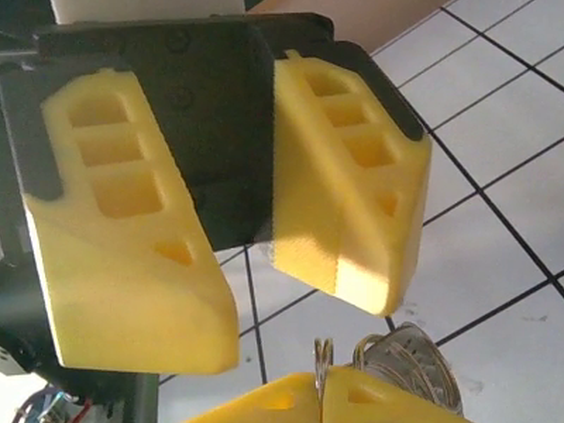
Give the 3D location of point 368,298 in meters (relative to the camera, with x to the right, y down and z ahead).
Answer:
(0.017, 0.017, 0.106)

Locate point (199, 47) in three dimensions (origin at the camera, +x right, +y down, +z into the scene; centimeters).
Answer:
(-2.1, -4.1, 14.0)

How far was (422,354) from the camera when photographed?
0.125m

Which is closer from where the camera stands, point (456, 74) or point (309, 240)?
point (309, 240)

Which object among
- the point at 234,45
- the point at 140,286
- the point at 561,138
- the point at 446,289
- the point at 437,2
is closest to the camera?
the point at 140,286

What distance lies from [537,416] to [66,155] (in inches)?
10.50

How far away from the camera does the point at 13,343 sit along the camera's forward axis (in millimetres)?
421

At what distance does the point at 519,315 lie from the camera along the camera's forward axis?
317 millimetres

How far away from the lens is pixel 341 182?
0.108 m

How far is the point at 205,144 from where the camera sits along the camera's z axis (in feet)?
0.503

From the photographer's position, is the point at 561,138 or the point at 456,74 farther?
the point at 456,74

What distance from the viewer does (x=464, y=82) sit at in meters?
0.504

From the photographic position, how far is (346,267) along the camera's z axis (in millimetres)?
113

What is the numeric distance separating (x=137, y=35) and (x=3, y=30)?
0.288 feet

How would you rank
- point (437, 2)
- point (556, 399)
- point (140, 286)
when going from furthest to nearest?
point (437, 2) → point (556, 399) → point (140, 286)

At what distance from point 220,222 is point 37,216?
0.079 meters

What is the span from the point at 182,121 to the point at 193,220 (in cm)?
6.2

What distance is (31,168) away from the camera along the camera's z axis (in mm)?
94

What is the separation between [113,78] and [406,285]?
0.072 meters

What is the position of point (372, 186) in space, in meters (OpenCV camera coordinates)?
(0.017, -0.005, 0.105)

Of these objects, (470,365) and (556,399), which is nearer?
(556,399)

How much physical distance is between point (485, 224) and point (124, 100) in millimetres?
318

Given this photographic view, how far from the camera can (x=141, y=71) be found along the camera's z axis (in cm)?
13.7
